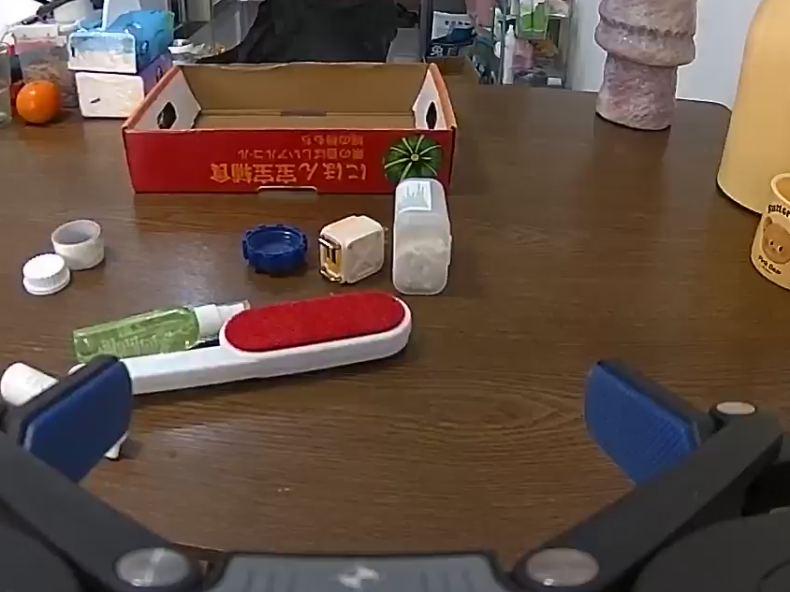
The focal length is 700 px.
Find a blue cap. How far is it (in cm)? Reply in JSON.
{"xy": [272, 248], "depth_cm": 57.2}
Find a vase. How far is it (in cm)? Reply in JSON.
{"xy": [647, 15], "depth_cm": 79.7}
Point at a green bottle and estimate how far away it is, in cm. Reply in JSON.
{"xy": [183, 327], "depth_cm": 46.7}
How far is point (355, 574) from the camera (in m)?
0.054
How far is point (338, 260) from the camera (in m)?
0.550
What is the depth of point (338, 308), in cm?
48.3
